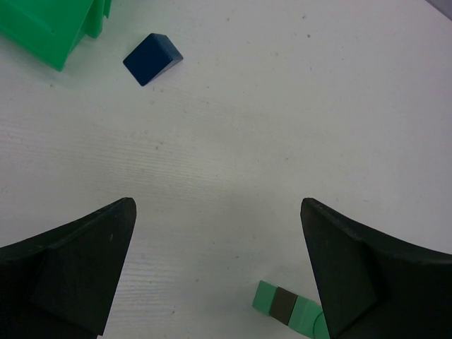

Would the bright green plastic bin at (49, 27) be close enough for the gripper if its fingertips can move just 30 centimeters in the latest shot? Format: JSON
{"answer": true}
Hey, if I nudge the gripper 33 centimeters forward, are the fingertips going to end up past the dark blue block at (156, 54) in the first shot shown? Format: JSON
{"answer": true}
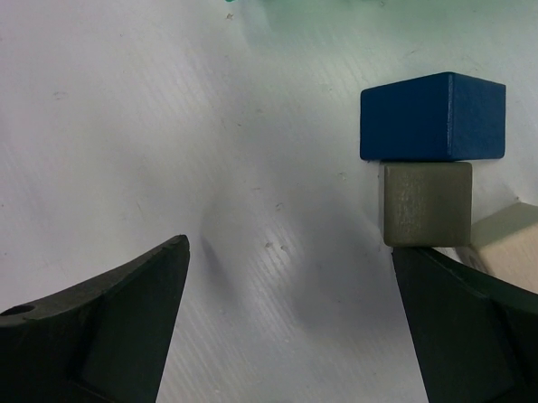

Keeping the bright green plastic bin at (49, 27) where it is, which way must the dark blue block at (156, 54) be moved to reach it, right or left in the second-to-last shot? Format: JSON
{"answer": "left"}
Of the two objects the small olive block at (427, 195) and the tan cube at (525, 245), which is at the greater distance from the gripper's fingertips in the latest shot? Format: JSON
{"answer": "tan cube"}
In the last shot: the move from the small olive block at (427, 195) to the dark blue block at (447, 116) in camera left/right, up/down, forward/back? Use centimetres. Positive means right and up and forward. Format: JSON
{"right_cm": 0.7, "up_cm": 2.7, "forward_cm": 0.0}
